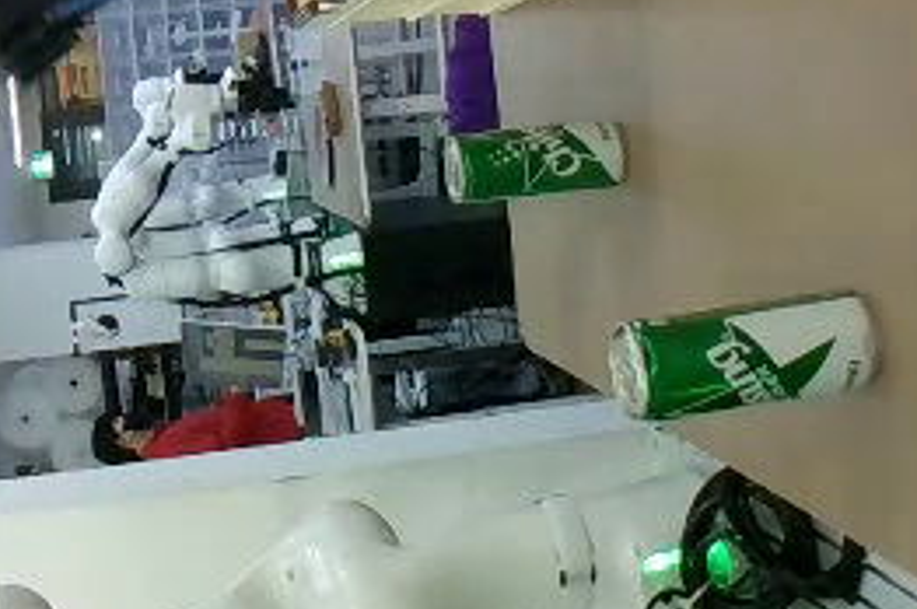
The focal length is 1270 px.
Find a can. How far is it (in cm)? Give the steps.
Position in the image: (799, 348)
Edges: (737, 310), (750, 403)
Size in the image = sqrt((750 - 737)^2 + (403 - 310)^2) = 94 px
True size ≈ 4.8 cm
Depth = focal length * true size / size in the image = 1270 * 4.8 / 94 = 64.9 cm
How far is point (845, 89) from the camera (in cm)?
62.7
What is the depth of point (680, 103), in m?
0.832
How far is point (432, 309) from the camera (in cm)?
368.1
